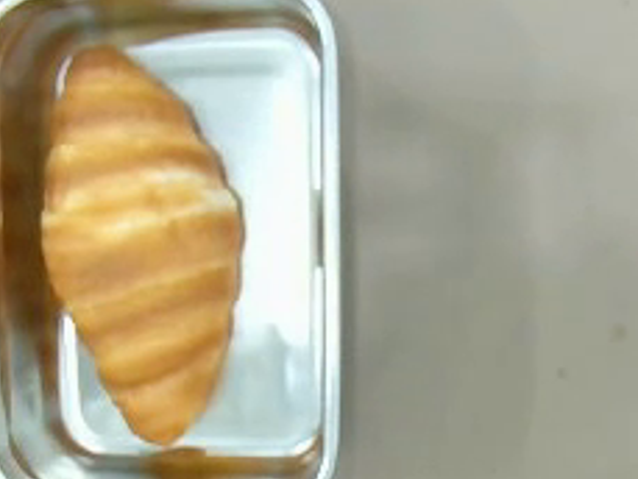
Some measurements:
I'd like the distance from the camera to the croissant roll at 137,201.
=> Approximately 33.6 cm
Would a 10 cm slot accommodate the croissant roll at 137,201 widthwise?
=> Yes
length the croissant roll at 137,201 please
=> Approximately 13.5 cm
